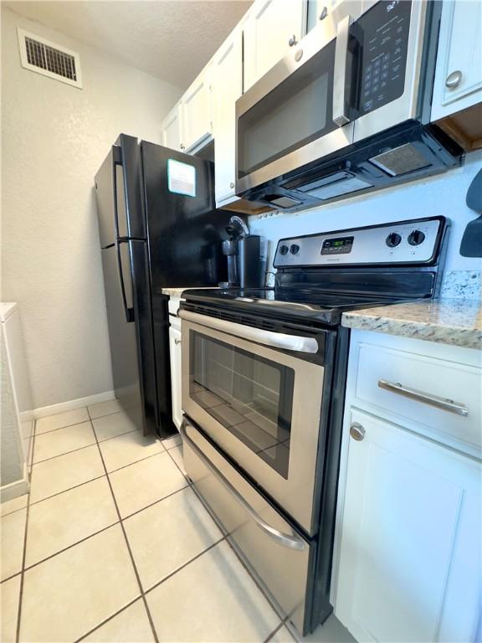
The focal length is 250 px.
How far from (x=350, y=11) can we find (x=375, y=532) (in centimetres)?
136

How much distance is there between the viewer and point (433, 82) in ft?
2.15

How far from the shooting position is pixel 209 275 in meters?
1.71

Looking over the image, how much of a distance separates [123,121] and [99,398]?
89.6 inches

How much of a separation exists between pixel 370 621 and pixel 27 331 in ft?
7.71

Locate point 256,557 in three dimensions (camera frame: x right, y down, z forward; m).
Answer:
(0.05, 0.80, 0.86)

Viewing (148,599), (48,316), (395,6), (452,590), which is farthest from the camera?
(48,316)

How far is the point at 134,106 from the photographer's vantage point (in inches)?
79.9

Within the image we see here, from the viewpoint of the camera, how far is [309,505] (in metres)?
0.65

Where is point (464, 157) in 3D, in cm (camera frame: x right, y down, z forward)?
(73, -54, 84)

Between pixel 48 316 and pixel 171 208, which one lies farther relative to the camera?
pixel 48 316

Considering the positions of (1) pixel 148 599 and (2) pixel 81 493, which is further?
(2) pixel 81 493

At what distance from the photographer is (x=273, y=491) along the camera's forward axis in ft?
2.50

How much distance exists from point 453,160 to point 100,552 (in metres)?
1.91

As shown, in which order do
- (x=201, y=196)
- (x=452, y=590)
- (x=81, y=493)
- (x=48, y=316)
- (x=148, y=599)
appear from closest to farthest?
(x=452, y=590) < (x=148, y=599) < (x=81, y=493) < (x=201, y=196) < (x=48, y=316)

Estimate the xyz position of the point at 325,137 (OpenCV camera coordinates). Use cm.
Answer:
(27, -59, 81)

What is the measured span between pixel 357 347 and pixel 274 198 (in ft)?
3.22

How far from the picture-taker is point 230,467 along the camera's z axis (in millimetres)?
937

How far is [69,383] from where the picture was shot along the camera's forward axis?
6.81 feet

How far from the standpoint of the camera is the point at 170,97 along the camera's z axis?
2180 mm

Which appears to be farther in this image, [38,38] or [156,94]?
[156,94]

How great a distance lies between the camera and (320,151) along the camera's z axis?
32.8 inches

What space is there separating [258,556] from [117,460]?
1.04 m
